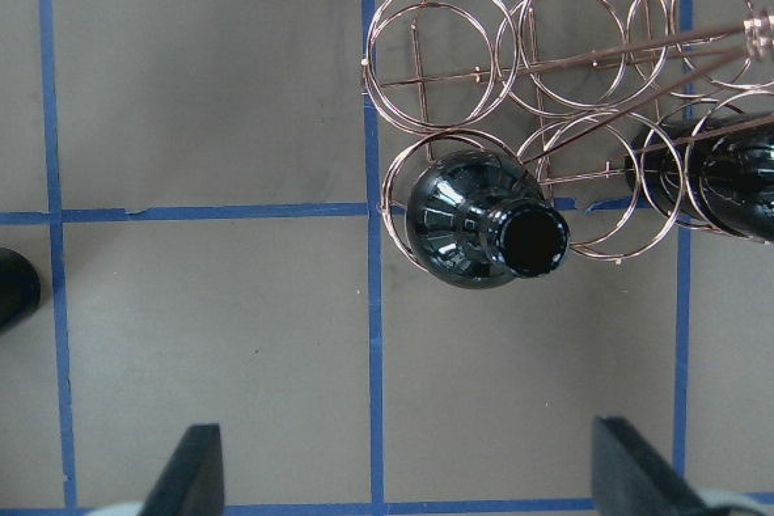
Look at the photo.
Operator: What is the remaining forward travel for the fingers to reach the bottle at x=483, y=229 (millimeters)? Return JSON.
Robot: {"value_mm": 72}
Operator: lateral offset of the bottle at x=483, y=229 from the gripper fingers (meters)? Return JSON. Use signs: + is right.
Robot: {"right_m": 0.035}
